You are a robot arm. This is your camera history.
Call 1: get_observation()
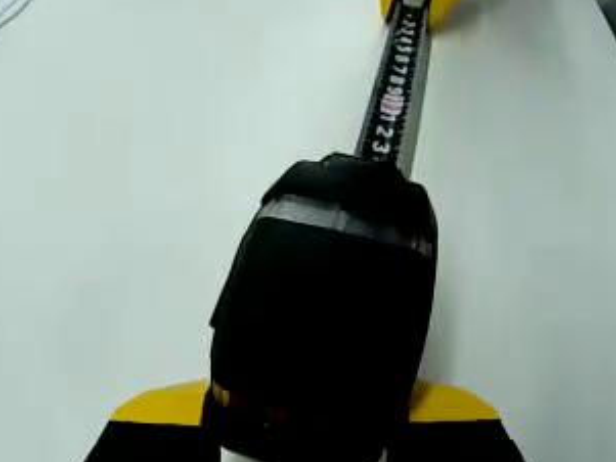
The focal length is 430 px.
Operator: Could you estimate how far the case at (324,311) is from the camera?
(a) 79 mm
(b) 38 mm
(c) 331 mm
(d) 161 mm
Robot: (a)
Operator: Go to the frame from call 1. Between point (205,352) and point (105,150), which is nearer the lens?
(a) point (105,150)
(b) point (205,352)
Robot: (b)
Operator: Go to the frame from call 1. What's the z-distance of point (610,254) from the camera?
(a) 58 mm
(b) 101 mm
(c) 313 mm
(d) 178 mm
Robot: (d)
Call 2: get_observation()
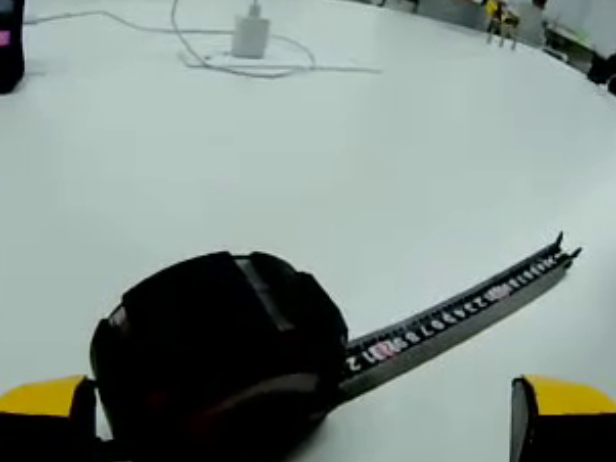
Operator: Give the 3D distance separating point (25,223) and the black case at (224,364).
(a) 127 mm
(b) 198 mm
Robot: (b)
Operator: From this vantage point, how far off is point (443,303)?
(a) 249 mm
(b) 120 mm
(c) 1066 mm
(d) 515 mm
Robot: (a)
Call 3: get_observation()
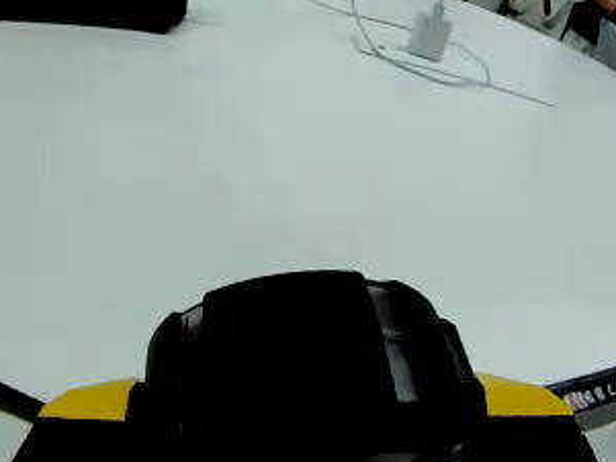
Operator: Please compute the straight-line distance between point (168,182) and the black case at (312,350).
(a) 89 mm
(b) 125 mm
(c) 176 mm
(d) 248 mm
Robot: (c)
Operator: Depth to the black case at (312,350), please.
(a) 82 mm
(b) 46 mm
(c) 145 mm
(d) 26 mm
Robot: (a)
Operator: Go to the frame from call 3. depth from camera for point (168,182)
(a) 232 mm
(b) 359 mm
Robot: (a)
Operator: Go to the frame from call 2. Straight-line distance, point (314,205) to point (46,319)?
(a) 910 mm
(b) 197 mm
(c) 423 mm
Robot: (b)
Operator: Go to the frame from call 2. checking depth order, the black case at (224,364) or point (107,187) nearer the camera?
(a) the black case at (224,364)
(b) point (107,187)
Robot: (a)
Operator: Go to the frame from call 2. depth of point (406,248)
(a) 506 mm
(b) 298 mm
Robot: (b)
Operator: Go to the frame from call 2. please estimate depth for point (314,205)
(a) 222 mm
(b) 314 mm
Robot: (b)
